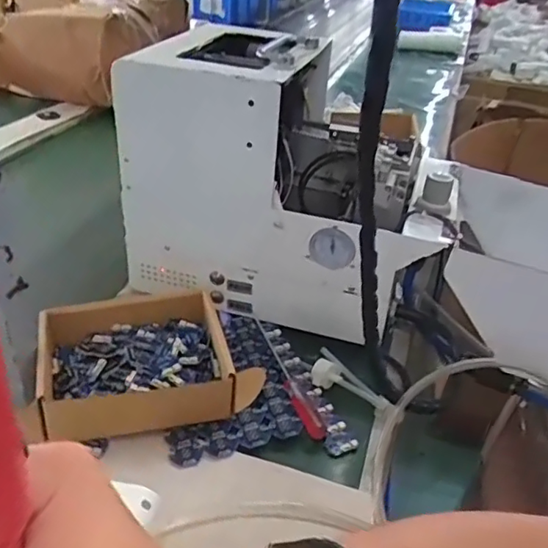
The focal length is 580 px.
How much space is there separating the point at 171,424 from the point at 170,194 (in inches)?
9.01

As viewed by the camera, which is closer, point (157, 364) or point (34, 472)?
point (34, 472)

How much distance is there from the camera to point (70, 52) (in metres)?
1.160

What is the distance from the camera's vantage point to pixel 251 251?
1.966 ft

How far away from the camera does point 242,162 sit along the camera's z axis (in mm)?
544

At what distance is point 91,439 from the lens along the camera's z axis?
0.492 meters

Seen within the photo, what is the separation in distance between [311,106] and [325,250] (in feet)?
0.653

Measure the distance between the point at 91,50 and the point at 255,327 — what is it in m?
0.791

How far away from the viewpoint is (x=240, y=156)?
54.1 cm

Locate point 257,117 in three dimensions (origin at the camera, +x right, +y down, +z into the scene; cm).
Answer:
(-1.5, -13.9, 51.5)

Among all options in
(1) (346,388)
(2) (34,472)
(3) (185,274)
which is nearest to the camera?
(2) (34,472)

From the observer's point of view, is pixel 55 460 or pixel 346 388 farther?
pixel 346 388

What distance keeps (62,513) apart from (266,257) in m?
0.454

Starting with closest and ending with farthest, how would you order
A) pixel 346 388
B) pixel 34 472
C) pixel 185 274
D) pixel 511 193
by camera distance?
pixel 34 472 < pixel 346 388 < pixel 185 274 < pixel 511 193

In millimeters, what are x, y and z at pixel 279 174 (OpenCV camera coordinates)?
(6, -105, 613)

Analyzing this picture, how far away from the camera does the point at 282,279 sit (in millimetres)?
608

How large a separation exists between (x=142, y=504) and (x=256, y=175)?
303 mm

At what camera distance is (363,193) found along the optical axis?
349 mm

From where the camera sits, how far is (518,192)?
0.742 m

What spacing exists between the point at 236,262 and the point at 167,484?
23.7cm

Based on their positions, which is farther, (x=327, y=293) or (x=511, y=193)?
(x=511, y=193)

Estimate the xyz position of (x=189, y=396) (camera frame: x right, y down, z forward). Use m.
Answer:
(-0.074, 0.107, 0.507)

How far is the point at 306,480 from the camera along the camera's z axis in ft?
1.569
